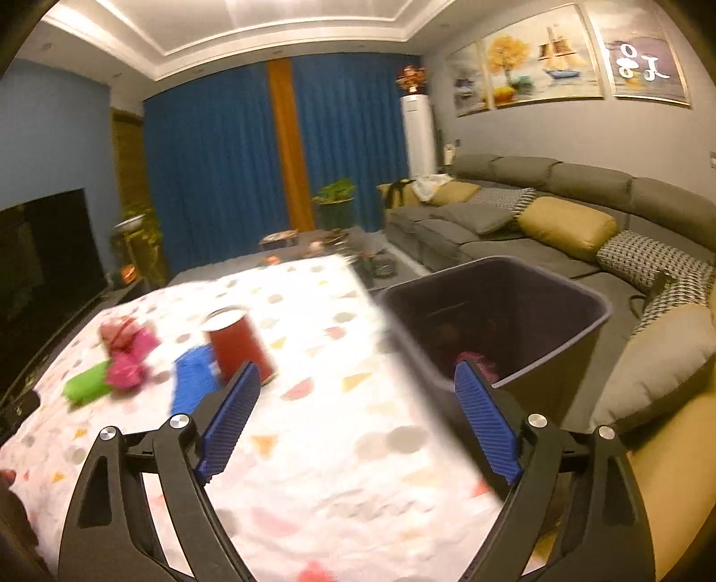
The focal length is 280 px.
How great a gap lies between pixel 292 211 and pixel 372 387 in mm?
3167

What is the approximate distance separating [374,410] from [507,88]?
2699 millimetres

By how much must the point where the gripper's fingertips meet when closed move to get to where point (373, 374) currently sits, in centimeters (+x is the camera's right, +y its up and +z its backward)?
(1.8, -5.2, -16.5)

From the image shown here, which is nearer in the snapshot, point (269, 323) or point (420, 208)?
point (269, 323)

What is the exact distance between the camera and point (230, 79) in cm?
231.0

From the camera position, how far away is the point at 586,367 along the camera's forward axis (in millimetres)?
225

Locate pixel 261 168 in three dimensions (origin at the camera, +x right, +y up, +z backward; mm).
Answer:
(-1110, 1461, -2864)

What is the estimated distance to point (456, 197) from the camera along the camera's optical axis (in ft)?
7.201

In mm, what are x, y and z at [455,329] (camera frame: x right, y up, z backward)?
(158, -57, -418)

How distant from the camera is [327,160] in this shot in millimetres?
3019

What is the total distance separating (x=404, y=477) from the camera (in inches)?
7.01

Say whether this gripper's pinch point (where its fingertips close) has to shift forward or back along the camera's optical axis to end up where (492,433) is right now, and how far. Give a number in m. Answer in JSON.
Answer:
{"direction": "back", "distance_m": 0.057}

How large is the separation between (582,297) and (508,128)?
2443 mm

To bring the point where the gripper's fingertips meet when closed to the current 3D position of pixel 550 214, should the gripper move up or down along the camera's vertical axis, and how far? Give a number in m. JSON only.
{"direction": "up", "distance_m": 0.498}

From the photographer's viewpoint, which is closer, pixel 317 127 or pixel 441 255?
pixel 441 255

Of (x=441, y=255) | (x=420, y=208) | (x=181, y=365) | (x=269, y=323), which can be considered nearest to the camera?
(x=181, y=365)

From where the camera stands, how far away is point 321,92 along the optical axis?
8.730 feet

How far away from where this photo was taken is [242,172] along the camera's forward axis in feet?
9.262

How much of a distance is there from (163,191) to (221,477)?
3586mm

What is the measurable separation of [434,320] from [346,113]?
3.285 m

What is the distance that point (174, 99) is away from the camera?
2.192m

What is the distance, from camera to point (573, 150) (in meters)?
1.302

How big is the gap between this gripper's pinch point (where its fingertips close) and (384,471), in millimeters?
120

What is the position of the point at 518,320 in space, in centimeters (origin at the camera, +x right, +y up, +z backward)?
(25.2, -4.2, -37.7)

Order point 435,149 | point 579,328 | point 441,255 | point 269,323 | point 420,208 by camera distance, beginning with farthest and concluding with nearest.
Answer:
1. point 435,149
2. point 420,208
3. point 441,255
4. point 269,323
5. point 579,328

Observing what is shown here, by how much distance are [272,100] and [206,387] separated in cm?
339.8

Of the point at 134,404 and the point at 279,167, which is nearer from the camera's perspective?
the point at 134,404
